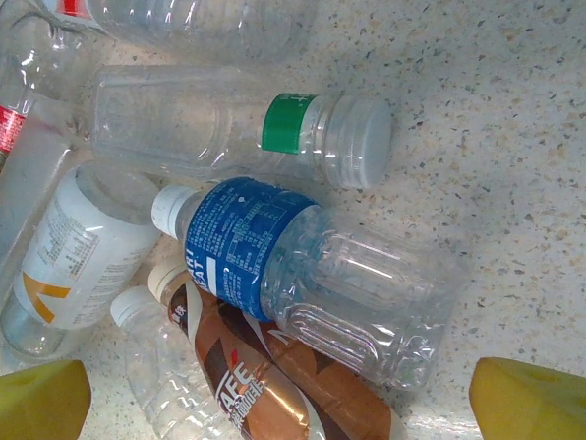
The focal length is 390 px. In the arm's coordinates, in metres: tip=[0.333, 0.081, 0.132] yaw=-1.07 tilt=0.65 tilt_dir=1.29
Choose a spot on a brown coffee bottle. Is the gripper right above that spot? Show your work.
Brown coffee bottle: at (281, 390)
Where the gripper would land: (354, 324)
Error right in the image: about -0.035 m
Error up in the image: about -0.035 m
Image right, in the arm's axes = (cos(yaw), sin(yaw)) = (cos(-1.07), sin(-1.07)) = (0.480, -0.877)
Image up, in the arm's axes = (-sin(yaw), cos(yaw)) = (0.877, 0.480)
Move = error right * image right + error up * image up = -0.035 * (0.480, -0.877) + (-0.035) * (0.877, 0.480) = (-0.047, 0.014) m
New position = tip + move = (0.333, 0.081) + (-0.047, 0.014) = (0.286, 0.095) m
Length of the move = sqrt((-0.047)^2 + 0.014^2) = 0.049 m
Lined up (within 0.02 m)? 0.049 >= 0.02, so no
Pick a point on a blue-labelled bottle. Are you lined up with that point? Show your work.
Blue-labelled bottle: at (291, 262)
Where the gripper would land: (354, 324)
Error right in the image: about -0.026 m
Error up in the image: about 0.022 m
Image right, in the arm's axes = (cos(yaw), sin(yaw)) = (cos(-1.07), sin(-1.07)) = (0.480, -0.877)
Image up, in the arm's axes = (-sin(yaw), cos(yaw)) = (0.877, 0.480)
Move = error right * image right + error up * image up = -0.026 * (0.480, -0.877) + 0.022 * (0.877, 0.480) = (0.007, 0.033) m
New position = tip + move = (0.333, 0.081) + (0.007, 0.033) = (0.340, 0.114) m
Length of the move = sqrt(0.007^2 + 0.033^2) = 0.034 m
Lined up (within 0.02 m)? 0.034 >= 0.02, so no
